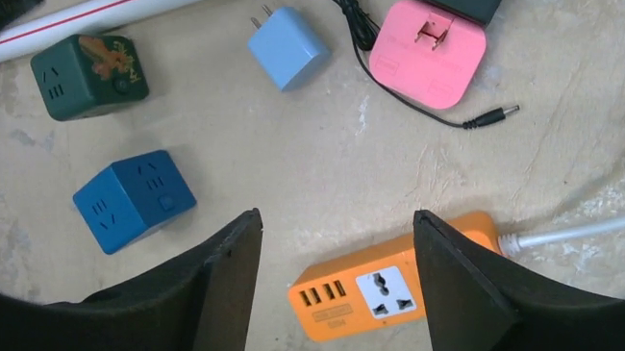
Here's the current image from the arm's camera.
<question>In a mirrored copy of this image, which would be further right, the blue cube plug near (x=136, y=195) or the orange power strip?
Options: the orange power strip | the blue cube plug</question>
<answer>the blue cube plug</answer>
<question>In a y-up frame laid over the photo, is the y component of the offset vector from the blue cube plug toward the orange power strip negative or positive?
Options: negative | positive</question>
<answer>negative</answer>
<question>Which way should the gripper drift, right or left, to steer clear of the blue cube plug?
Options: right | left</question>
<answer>right</answer>
